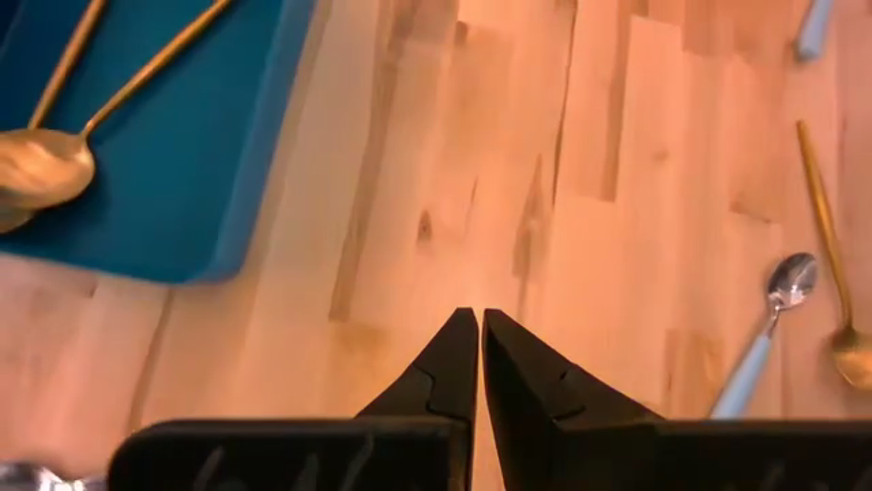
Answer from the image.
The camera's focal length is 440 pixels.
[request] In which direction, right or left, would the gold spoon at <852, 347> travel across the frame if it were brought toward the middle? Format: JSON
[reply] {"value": "left"}
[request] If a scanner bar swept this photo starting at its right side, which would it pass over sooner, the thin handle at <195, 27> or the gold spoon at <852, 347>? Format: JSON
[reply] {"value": "the gold spoon"}
